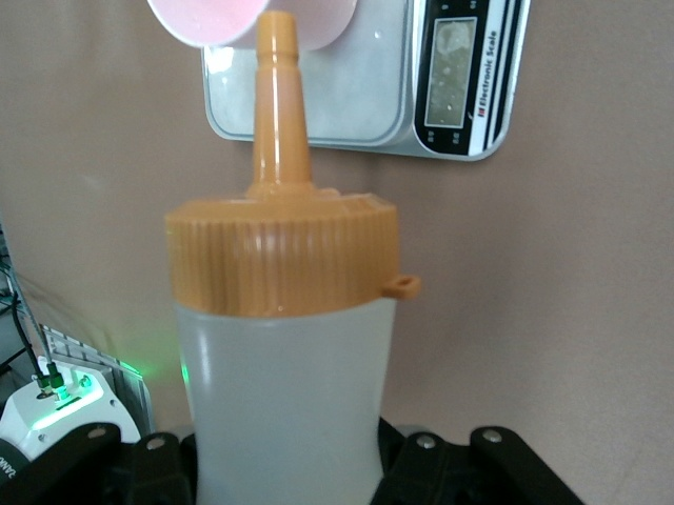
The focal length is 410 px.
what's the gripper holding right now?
it's holding a whitish squeeze bottle with an orange-yellow nozzle cap.
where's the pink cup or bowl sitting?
it's on the electronic scale.
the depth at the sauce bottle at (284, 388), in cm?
10
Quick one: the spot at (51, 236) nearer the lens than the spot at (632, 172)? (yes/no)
No.
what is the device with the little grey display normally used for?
weighing things
